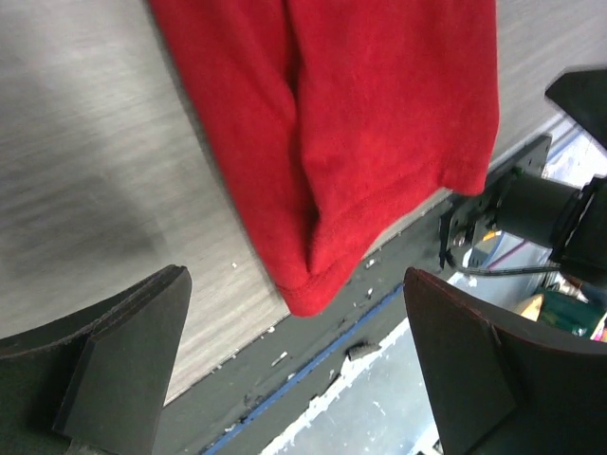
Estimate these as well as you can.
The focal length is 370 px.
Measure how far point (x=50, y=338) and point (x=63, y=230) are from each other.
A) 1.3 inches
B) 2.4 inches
B)
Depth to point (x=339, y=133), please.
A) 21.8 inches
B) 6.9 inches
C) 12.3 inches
B)
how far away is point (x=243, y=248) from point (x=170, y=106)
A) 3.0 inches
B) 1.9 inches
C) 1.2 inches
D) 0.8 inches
A)
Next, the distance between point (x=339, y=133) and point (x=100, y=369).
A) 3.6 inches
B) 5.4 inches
B)
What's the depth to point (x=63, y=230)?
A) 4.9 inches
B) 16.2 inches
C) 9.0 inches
A)
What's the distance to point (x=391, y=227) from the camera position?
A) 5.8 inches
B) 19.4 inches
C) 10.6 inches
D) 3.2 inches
C)
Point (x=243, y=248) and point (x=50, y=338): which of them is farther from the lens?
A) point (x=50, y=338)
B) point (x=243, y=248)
B)
